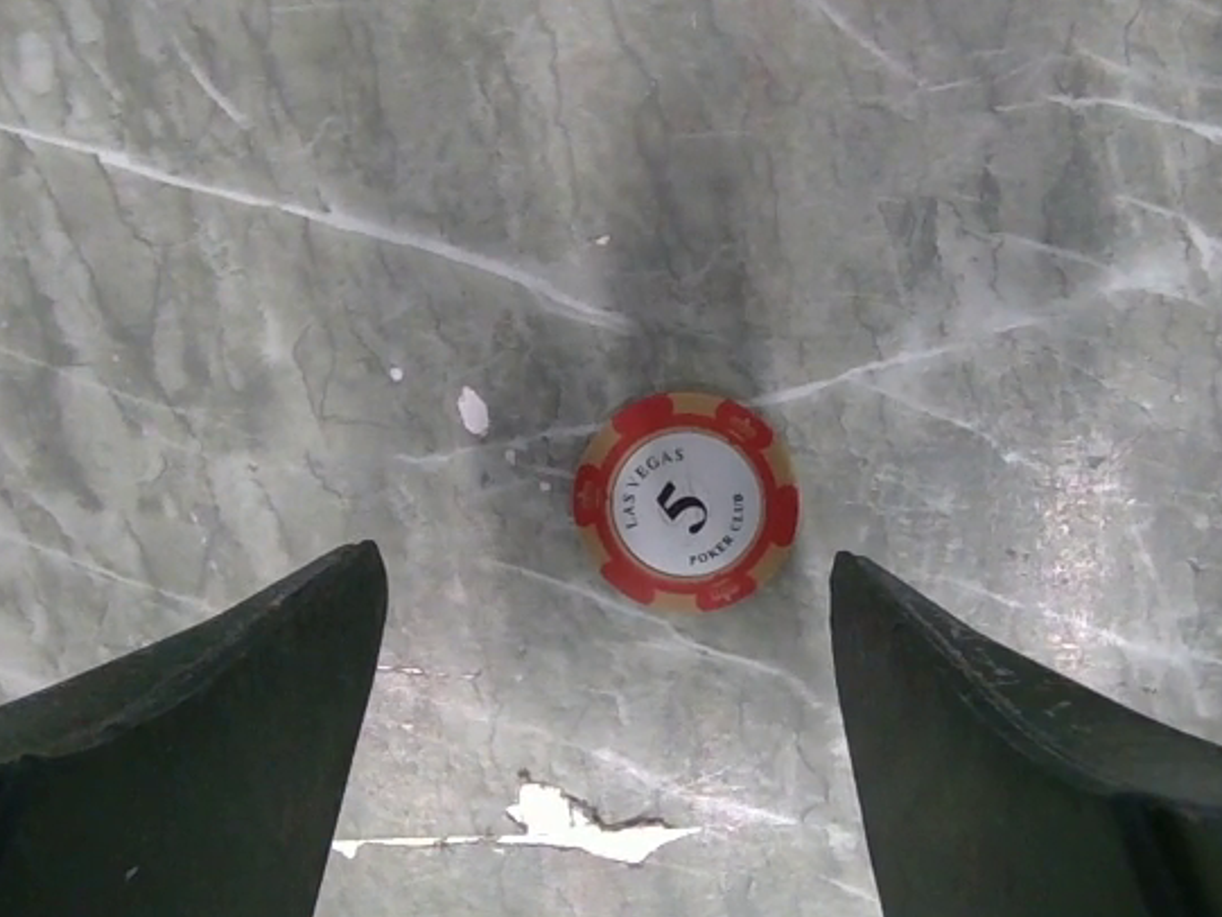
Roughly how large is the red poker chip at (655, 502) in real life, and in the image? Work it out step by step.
Physical span ≈ 4.0 cm
Edge pixels: (574, 502), (798, 502)
Apparent span = 798 - 574 = 224 px
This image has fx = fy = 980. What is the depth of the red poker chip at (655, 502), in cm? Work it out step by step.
Distance from the camera = focal length * physical span / apparent span = 980 * 4.0 / 224 = 17.5 cm
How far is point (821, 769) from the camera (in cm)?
18.3
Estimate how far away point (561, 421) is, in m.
0.17
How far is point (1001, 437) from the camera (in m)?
0.17
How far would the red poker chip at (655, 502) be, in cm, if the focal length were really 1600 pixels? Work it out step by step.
Distance from the camera = focal length * physical span / apparent span = 1600 * 4.0 / 224 = 28.6 cm
